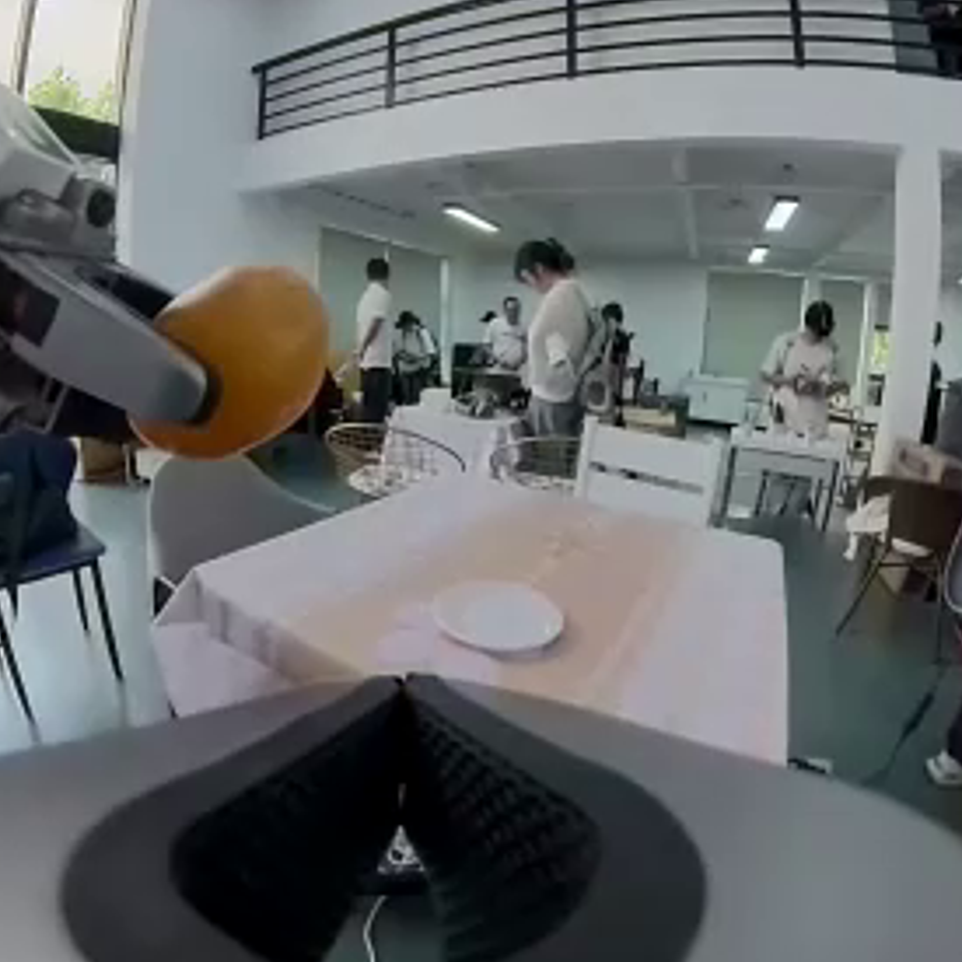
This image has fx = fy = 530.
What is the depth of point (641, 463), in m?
1.308
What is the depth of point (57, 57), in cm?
338.1
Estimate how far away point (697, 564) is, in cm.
76.7
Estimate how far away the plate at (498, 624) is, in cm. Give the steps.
True size ~ 15.7 cm
Edge pixels: (432, 620), (564, 620)
Apparent size = 564 - 432 = 132 px
Depth = focal length * true size / apparent size = 530 * 15.7 / 132 = 63.0 cm
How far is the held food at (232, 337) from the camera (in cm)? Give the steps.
True size ~ 7.3 cm
Edge pixels: (232, 267), (232, 453)
Apparent size = 453 - 267 = 186 px
Depth = focal length * true size / apparent size = 530 * 7.3 / 186 = 20.8 cm
